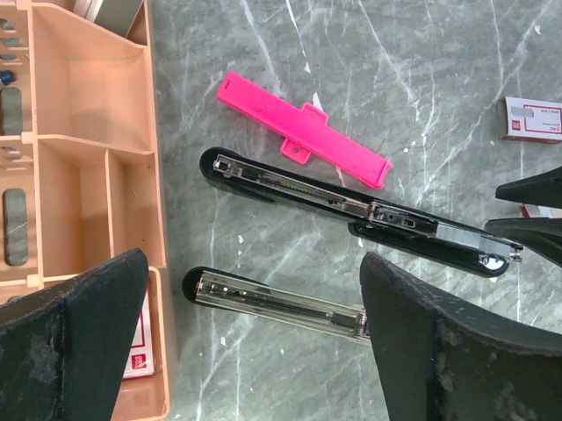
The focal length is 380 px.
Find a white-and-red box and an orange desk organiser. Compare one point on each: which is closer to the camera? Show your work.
White-and-red box: at (530, 117), depth ≈ 36.4 cm
Orange desk organiser: at (81, 162), depth ≈ 26.7 cm
Comparison: 26.7 < 36.4
Closer: orange desk organiser
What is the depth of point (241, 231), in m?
0.315
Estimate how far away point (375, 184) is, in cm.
32.7
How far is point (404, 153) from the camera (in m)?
0.349
